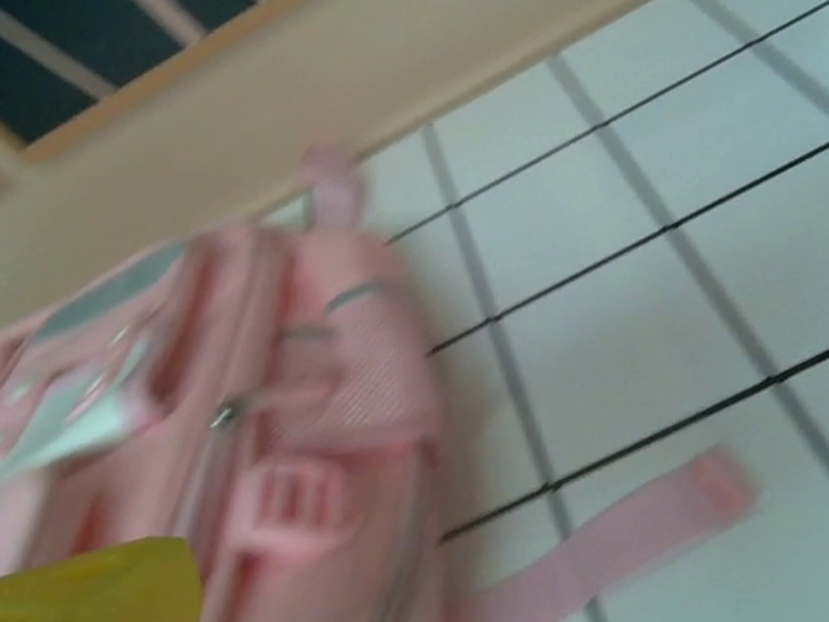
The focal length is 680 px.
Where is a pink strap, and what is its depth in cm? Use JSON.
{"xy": [703, 498], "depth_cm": 25.0}
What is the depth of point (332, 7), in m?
0.447
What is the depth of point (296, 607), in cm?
20.2
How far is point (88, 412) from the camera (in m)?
0.256
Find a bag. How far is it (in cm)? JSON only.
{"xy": [231, 399], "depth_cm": 25.2}
